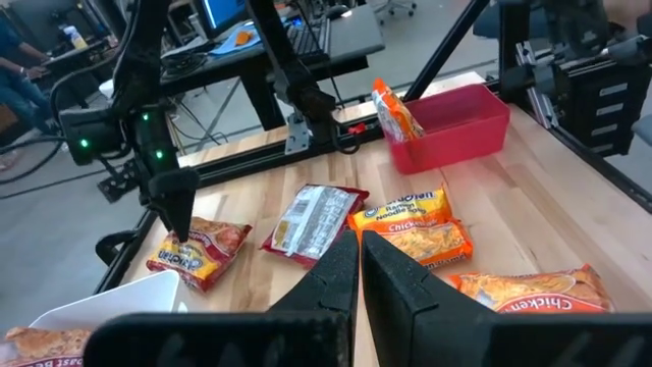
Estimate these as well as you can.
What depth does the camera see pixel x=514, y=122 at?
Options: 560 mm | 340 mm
560 mm
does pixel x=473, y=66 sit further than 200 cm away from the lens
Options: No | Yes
Yes
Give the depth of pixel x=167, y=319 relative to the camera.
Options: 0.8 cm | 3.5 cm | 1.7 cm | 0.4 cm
3.5 cm
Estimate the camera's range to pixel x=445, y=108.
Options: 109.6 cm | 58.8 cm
58.8 cm
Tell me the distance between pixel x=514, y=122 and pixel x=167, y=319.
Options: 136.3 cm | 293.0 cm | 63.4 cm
63.4 cm
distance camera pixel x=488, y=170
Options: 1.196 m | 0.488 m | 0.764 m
0.488 m
